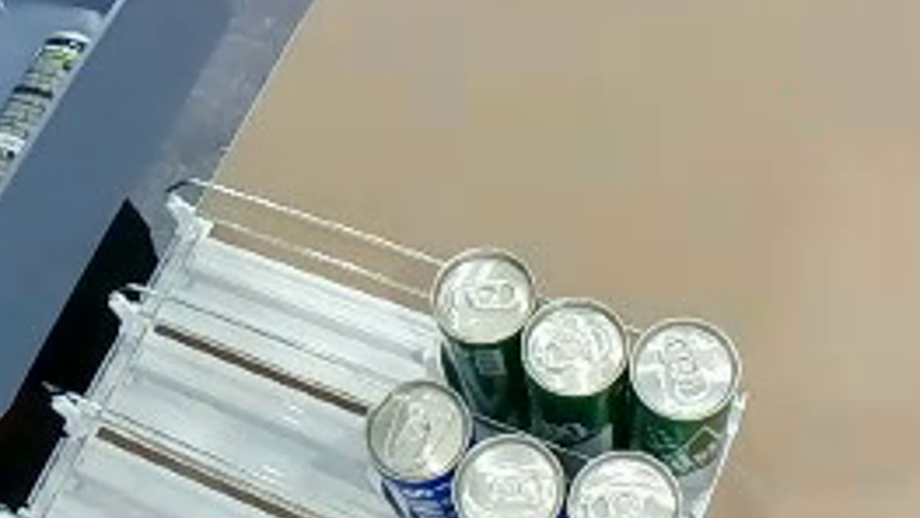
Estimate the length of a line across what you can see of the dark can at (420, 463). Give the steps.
Actual size ≈ 3.9 cm
Opposite edges: (373, 459), (457, 467)
Size in pixels = √((457 - 373)² + (467 - 459)²) = 84 px
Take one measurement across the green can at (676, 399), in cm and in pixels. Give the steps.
Actual size ≈ 5.2 cm
Opposite edges: (631, 399), (739, 399)
Size in pixels = 739 - 631 = 108 px
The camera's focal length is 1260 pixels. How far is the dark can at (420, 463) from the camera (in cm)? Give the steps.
Distance = focal length · actual size / size in pixels = 1260 · 3.9 / 84 = 58.5 cm
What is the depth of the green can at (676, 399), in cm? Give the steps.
Distance = focal length · actual size / size in pixels = 1260 · 5.2 / 108 = 60.7 cm
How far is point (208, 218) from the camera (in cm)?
82.3
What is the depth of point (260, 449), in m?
0.749
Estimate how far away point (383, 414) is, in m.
0.598
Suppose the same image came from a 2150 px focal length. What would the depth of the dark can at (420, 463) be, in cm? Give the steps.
Distance = focal length · actual size / size in pixels = 2150 · 3.9 / 84 = 99.8 cm
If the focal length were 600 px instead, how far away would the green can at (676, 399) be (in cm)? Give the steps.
Distance = focal length · actual size / size in pixels = 600 · 5.2 / 108 = 28.9 cm
